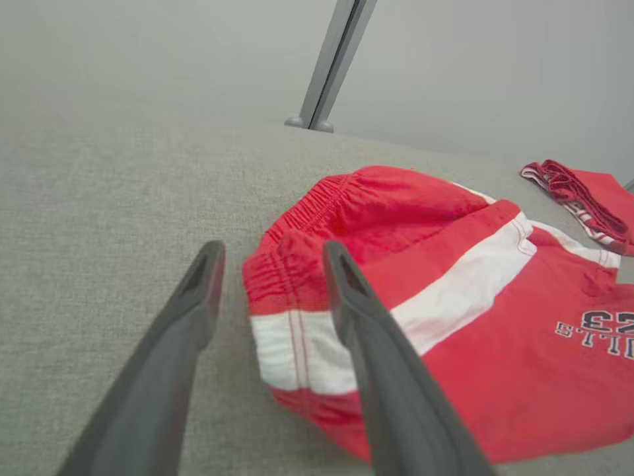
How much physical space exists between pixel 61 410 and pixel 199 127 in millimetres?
254

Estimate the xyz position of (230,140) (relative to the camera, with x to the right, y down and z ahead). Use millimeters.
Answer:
(-82, -93, 299)

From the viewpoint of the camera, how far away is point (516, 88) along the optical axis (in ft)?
2.371

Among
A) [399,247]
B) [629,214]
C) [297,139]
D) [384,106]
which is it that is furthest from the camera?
[384,106]

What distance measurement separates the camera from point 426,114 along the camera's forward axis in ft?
2.374

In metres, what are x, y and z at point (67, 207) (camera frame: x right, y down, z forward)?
(-0.157, -0.019, 0.187)

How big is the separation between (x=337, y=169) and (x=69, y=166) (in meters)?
0.222

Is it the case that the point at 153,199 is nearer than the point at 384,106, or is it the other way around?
the point at 153,199

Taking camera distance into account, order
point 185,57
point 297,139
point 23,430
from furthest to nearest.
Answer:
1. point 185,57
2. point 297,139
3. point 23,430

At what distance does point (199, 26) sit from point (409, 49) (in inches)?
14.88

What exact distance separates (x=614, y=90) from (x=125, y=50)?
1046 mm

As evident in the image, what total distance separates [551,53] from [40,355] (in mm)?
915

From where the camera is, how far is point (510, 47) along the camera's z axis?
64.8 cm

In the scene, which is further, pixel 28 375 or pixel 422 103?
pixel 422 103

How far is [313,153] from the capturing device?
32.9cm

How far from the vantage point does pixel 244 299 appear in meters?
0.185

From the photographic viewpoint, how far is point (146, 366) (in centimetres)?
6.2

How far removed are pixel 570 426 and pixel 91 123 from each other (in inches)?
15.35

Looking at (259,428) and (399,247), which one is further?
(399,247)

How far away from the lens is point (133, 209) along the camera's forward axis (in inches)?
7.94

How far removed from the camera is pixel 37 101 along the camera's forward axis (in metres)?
0.257

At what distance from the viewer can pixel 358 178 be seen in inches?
9.59

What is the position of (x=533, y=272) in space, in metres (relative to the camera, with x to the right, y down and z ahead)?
(0.170, 0.027, 0.271)
